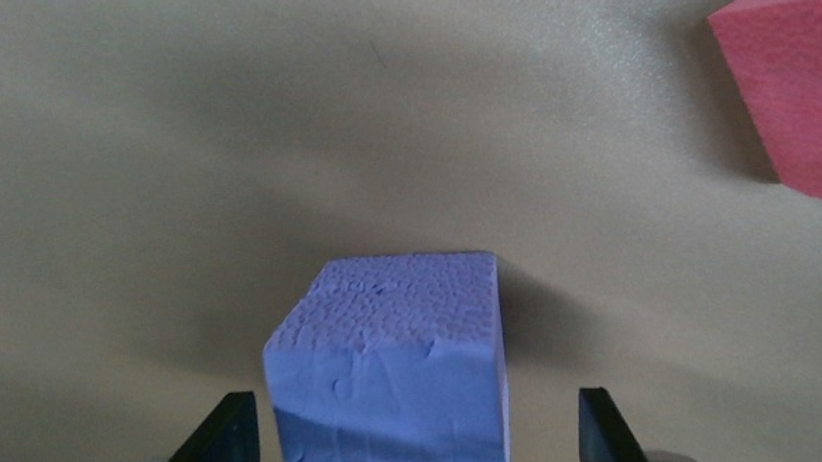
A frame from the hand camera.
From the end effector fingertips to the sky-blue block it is 2 inches.
